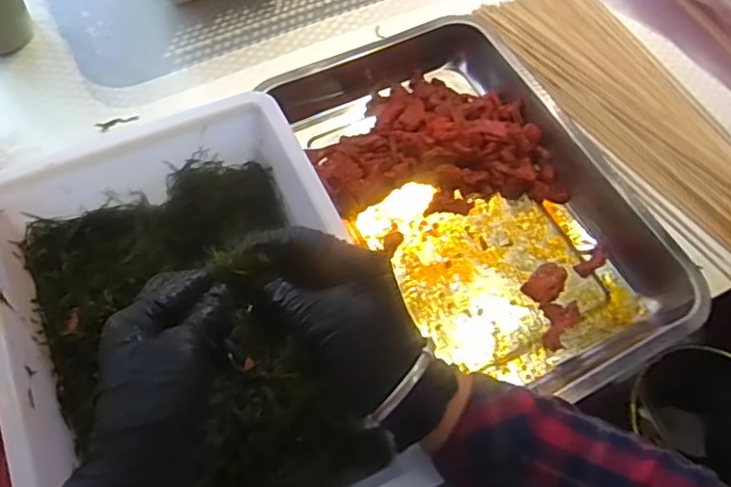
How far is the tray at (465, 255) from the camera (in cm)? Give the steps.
Endpoints: (365, 45), (618, 383)
Actual span ≈ 37.8 cm
Span in the image = √((618 − 365)² + (383 − 45)²) = 422 px
Focal length ≈ 610 px
Distance = focal length × actual span ÷ span in the image = 610 × 37.8 ÷ 422 = 54.6 cm
